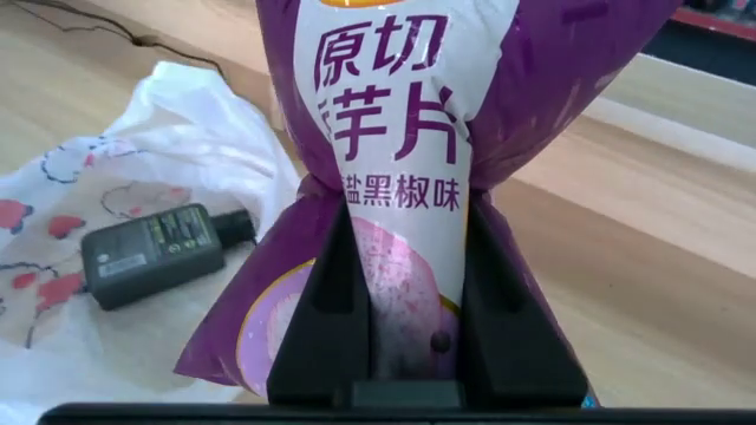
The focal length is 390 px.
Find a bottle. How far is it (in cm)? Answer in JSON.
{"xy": [154, 250], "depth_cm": 31.4}
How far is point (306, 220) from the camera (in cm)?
12.1
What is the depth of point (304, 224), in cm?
12.1
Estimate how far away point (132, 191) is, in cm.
39.5
